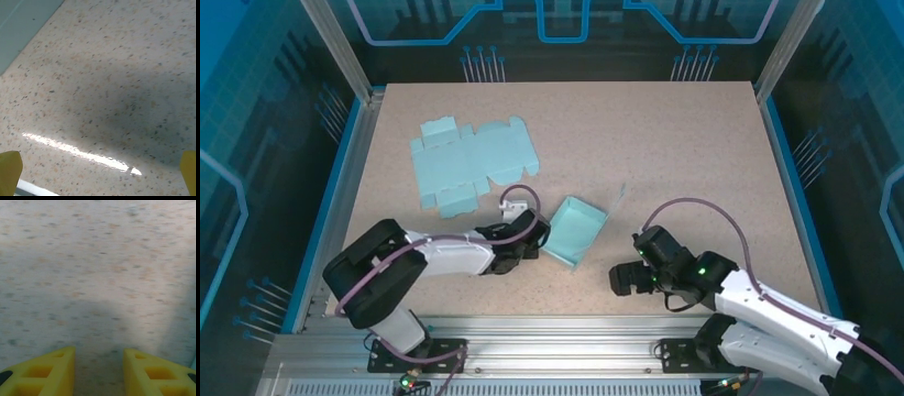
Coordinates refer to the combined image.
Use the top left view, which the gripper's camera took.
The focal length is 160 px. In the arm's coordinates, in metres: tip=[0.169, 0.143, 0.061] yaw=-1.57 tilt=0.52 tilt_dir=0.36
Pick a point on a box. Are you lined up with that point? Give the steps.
Box: at (3, 32)
Where the gripper would land: (111, 139)
Offset right in the image ≈ -0.082 m
Offset up in the image ≈ 0.091 m
Image right, in the arm's axes = (cos(yaw), sin(yaw)) = (cos(-1.57), sin(-1.57)) = (0.001, -1.000)
Image up, in the arm's axes = (-sin(yaw), cos(yaw)) = (1.000, 0.001)
Move = offset right × image right + offset up × image up = -0.082 × (0.001, -1.000) + 0.091 × (1.000, 0.001) = (0.091, 0.082) m
Goal = tip + move = (0.169, 0.143) + (0.091, 0.082) = (0.260, 0.225) m
Length of the move = √(0.091² + 0.082²) = 0.122 m
Lined up (within 0.02 m)? 0.122 ≥ 0.02, so no
